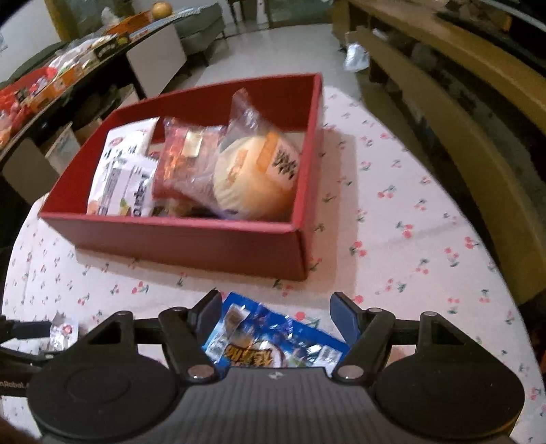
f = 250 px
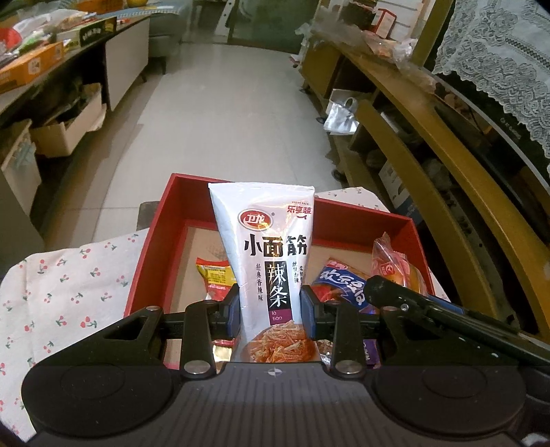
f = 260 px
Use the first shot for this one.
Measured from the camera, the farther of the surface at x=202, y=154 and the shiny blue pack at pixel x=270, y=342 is the surface at x=202, y=154.
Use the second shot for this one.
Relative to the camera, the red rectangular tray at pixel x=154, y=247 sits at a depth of 20.4 cm.
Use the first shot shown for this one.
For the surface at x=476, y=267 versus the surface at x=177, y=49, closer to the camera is the surface at x=476, y=267.
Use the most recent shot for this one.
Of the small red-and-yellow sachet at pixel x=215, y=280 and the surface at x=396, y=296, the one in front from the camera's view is the surface at x=396, y=296.
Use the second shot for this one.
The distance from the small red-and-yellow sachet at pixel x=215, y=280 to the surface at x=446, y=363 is 20.4 cm.
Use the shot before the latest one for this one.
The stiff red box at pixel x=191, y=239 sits 14.9 cm from the camera.
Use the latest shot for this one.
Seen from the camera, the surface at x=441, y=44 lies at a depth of 48.2 cm.
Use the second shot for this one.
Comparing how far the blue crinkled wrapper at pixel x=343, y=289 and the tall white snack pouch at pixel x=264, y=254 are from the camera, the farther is the blue crinkled wrapper.
